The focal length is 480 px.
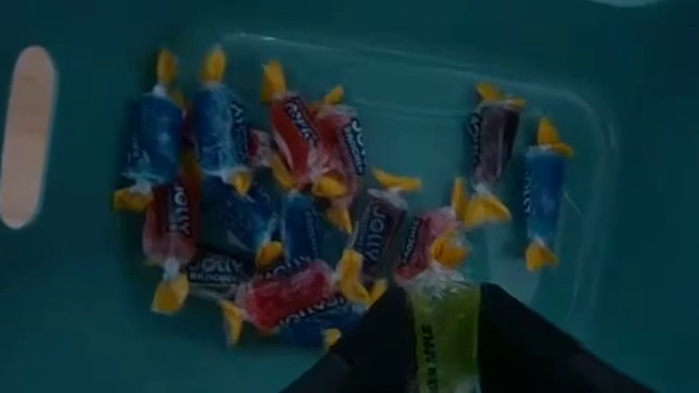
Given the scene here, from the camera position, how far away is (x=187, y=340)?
174mm

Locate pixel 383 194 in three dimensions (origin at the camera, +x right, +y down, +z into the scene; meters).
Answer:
(0.013, -0.001, 0.178)

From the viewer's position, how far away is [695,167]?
0.476 feet

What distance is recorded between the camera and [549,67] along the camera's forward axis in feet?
0.581

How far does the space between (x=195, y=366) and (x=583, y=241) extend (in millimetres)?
153

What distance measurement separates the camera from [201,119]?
0.170 m

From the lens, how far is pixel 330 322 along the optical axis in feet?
0.564

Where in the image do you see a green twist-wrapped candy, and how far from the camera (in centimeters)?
(441, 353), 9.3 centimeters

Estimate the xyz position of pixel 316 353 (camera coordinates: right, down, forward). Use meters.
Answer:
(-0.012, 0.059, 0.179)

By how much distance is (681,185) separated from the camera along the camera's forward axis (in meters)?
0.151

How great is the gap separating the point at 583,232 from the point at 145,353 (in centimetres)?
16.5

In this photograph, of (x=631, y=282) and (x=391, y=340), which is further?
(x=631, y=282)

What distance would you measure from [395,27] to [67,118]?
0.108 meters

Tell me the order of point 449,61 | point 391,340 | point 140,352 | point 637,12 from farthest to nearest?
point 449,61
point 140,352
point 637,12
point 391,340

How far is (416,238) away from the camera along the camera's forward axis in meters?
0.177

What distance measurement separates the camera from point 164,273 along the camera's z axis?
0.552 ft

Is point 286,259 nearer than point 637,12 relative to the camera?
No

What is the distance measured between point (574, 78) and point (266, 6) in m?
0.116
